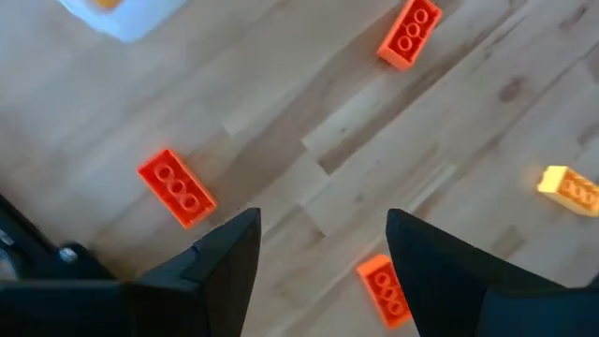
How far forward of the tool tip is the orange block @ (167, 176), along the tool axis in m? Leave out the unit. 0.138
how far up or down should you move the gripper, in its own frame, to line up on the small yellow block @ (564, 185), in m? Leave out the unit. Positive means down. +0.072
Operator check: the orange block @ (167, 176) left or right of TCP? left
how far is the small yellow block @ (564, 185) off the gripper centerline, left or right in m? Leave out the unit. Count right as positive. +0.278
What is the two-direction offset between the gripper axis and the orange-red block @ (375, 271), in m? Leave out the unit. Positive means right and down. +0.061, +0.134
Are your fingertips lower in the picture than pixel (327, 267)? no
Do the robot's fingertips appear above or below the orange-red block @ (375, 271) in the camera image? above
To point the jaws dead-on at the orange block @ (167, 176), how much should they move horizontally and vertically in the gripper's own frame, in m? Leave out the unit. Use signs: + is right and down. -0.122, +0.035
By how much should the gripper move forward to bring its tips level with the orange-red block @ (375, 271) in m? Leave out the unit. 0.145
